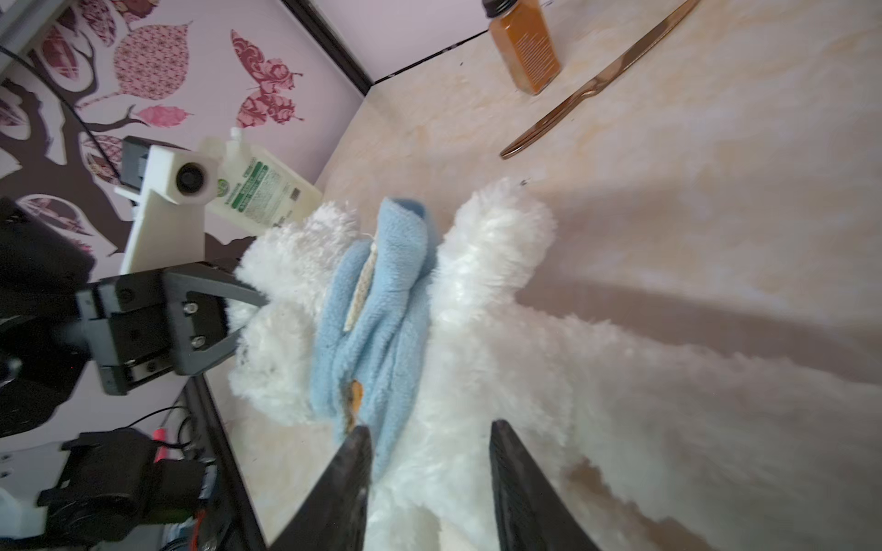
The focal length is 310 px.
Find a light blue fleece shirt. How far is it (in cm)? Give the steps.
Pixel: (375, 354)
Opposite edges: (318, 328), (425, 345)
Span in the image = sqrt((425 - 318)^2 + (345 - 328)^2) = 108 px
Real span: about 5.3 cm
Depth = focal length * real span / span in the image = 310 * 5.3 / 108 = 15.2 cm
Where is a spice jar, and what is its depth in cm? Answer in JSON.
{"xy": [519, 31], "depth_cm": 31.4}
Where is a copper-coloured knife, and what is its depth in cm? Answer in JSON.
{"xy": [617, 67], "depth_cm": 30.3}
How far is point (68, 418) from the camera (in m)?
0.545
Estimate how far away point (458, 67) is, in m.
0.522
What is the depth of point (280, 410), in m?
0.158
